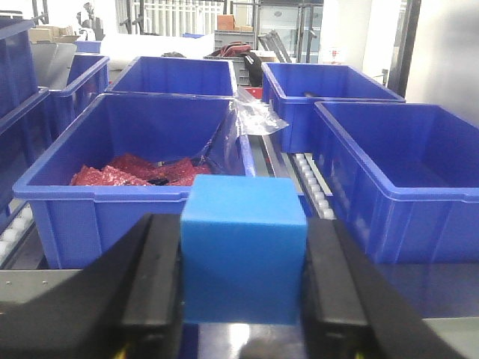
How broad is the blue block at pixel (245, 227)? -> 32 millimeters
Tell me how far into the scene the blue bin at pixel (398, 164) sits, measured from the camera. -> 1010 millimeters
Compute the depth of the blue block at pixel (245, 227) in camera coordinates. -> 93 millimeters
